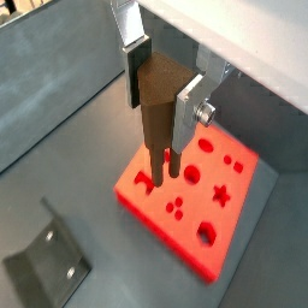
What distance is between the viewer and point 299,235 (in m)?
0.333

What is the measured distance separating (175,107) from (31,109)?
0.489m

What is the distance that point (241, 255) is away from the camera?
1.251 ft

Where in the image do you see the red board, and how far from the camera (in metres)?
[204, 205], 0.374 metres

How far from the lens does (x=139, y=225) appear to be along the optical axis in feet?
1.331

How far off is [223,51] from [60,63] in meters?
0.539

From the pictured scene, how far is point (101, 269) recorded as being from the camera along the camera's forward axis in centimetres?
37.0

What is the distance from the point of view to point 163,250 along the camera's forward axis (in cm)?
38.5

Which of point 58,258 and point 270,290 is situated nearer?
point 270,290

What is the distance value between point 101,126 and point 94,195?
6.00 inches

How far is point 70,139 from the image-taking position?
0.498 metres

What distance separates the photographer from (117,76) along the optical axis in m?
0.602

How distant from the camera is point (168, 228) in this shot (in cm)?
35.3

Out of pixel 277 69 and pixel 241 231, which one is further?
pixel 241 231

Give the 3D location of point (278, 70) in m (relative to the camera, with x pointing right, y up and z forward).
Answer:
(0.044, 0.021, 0.063)

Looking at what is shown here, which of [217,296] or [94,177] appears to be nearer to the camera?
[217,296]

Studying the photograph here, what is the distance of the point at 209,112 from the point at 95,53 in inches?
21.14

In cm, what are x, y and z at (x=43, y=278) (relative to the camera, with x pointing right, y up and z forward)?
(-20.4, -17.9, 35.5)
